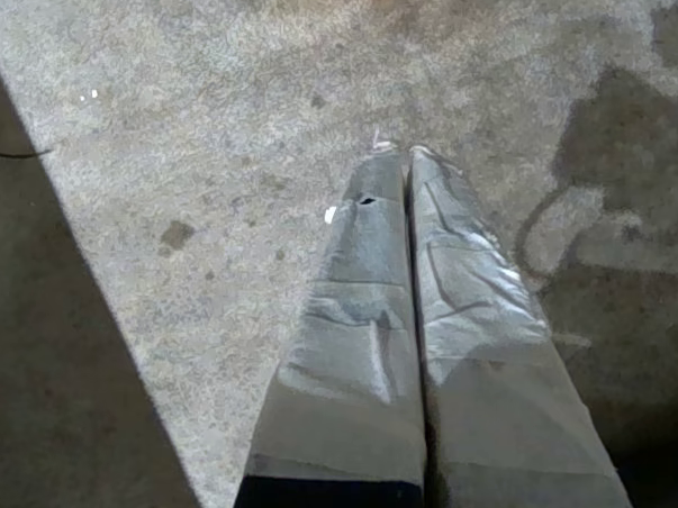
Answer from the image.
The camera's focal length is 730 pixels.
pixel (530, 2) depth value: 18 inches.
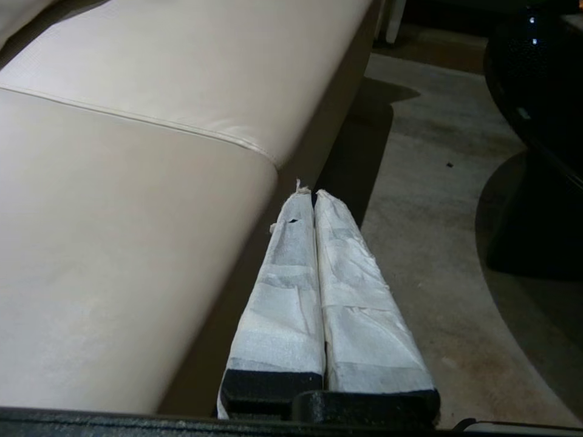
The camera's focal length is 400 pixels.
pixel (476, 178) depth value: 44 inches.
